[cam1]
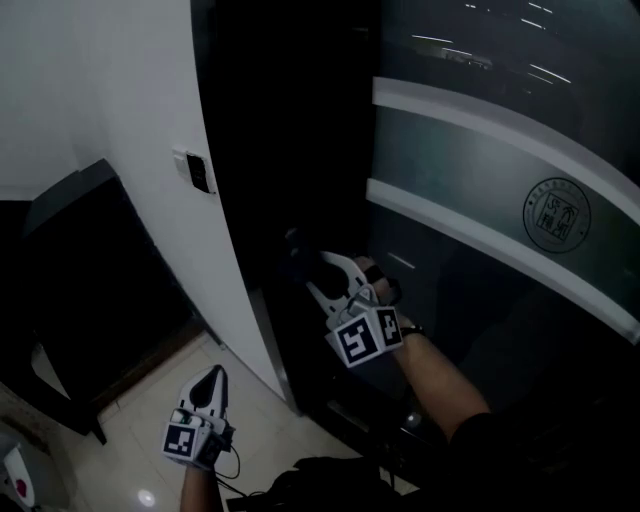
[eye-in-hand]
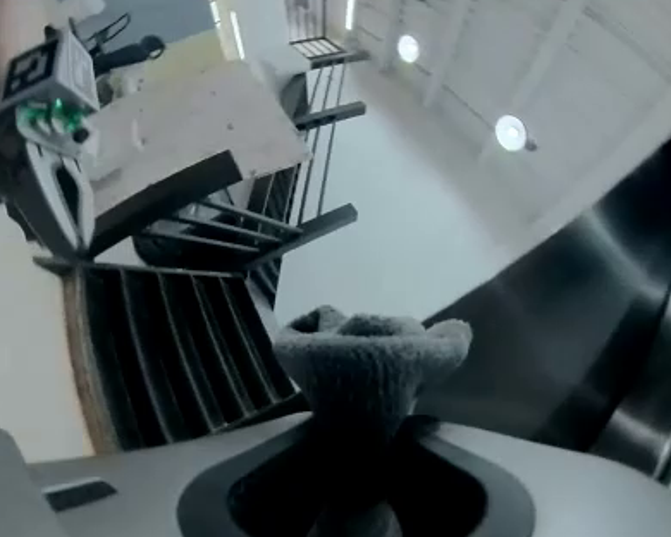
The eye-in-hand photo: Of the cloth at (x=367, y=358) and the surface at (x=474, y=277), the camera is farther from the surface at (x=474, y=277).
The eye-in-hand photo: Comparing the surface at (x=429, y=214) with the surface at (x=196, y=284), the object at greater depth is the surface at (x=429, y=214).
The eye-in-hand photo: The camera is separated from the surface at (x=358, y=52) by 3.70 metres.
